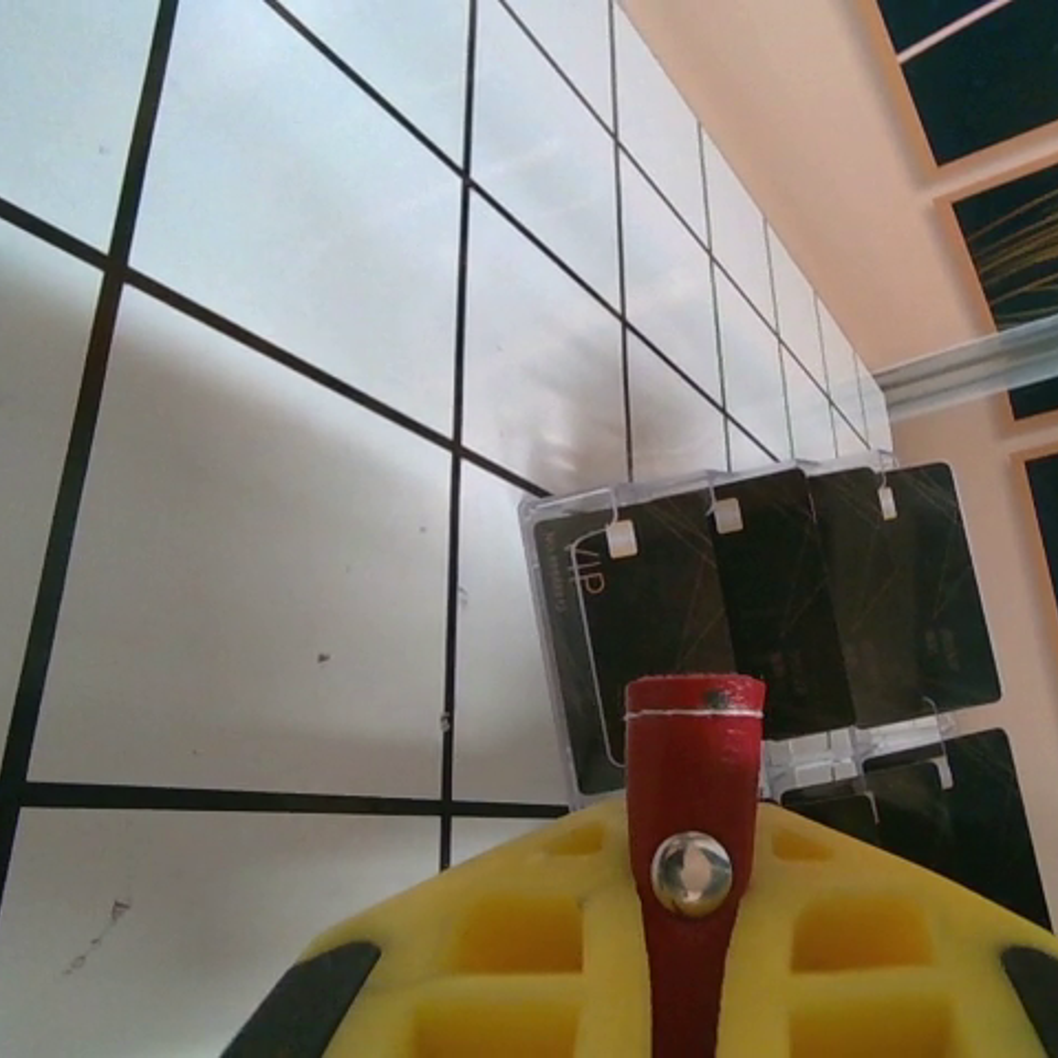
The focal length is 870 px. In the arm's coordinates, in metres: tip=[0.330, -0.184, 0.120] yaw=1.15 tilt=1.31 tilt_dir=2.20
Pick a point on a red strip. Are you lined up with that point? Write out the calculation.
Red strip: at (697, 761)
Where the gripper would land, going straight down: (69, 909)
Offset right in the image ≈ -0.022 m, ignoring height (the point only appears right of the landing spot because of the viewpoint)
Offset up in the image ≈ 0.002 m
Image right, in the arm's axes = (cos(yaw), sin(yaw)) = (cos(1.15), sin(1.15)) = (0.408, 0.913)
Image up, in the arm's axes = (-sin(yaw), cos(yaw)) = (-0.913, 0.408)
Move = offset right · image right + offset up · image up = -0.022 · (0.408, 0.913) + 0.002 · (-0.913, 0.408) = (-0.011, -0.019) m
Goal = tip + move = (0.330, -0.184) + (-0.011, -0.019) = (0.319, -0.203) m
Length of the move = √((-0.011)² + (-0.019)²) = 0.022 m
Lined up (within 0.02 m)? 0.022 ≥ 0.02, so no
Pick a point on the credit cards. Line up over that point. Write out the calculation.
Credit cards: at (774, 618)
Where the gripper would land, going straight down: (69, 909)
Offset right in the image ≈ 0.157 m
Offset up in the image ≈ 0.101 m
Image right, in the arm's axes = (cos(yaw), sin(yaw)) = (cos(1.15), sin(1.15)) = (0.408, 0.913)
Image up, in the arm's axes = (-sin(yaw), cos(yaw)) = (-0.913, 0.408)
Move = offset right · image right + offset up · image up = 0.157 · (0.408, 0.913) + 0.101 · (-0.913, 0.408) = (-0.028, 0.185) m
Goal = tip + move = (0.330, -0.184) + (-0.028, 0.185) = (0.302, 0.001) m
Length of the move = √((-0.028)² + 0.185²) = 0.187 m
Lined up before the move (within 0.02 m)? 0.187 ≥ 0.02, so no
